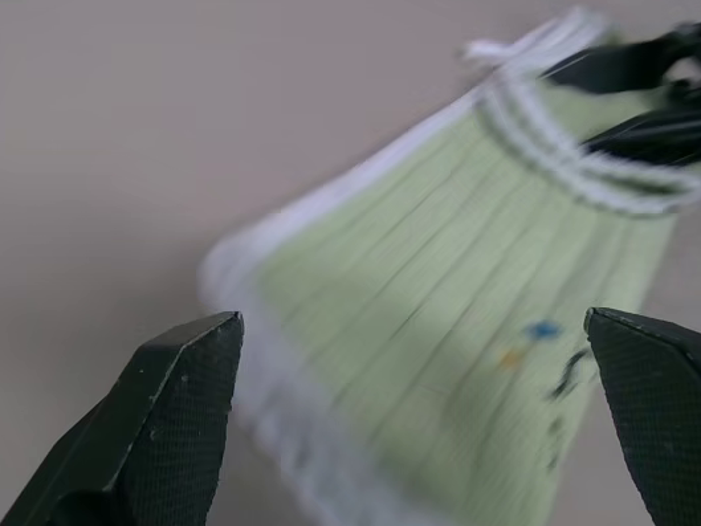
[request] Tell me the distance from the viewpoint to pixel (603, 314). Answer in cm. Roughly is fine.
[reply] 10 centimeters
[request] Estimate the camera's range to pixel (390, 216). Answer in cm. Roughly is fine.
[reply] 19 centimeters
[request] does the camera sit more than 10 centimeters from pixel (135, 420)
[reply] No
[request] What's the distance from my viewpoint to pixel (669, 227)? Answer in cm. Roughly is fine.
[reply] 24 centimeters
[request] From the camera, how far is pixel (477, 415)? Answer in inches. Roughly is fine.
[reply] 6 inches
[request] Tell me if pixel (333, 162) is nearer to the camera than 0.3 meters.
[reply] Yes
